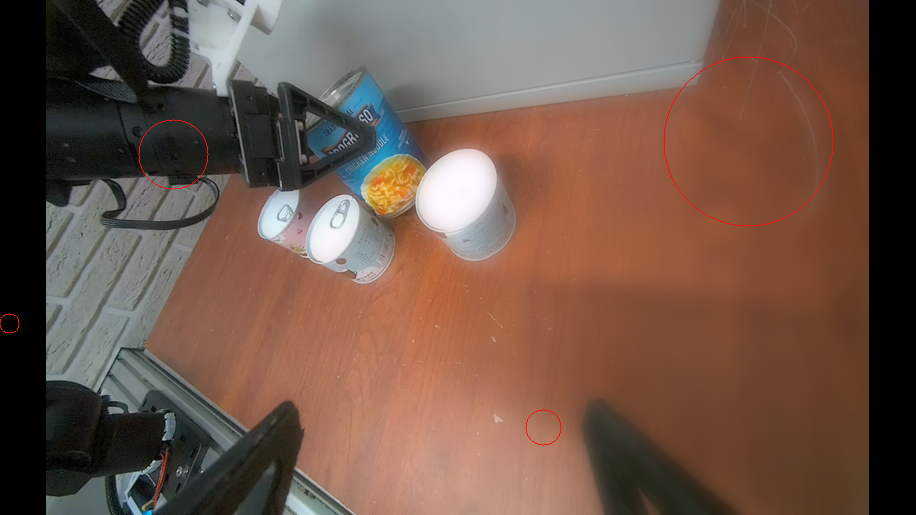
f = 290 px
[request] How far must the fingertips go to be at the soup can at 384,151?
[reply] 0.225 m
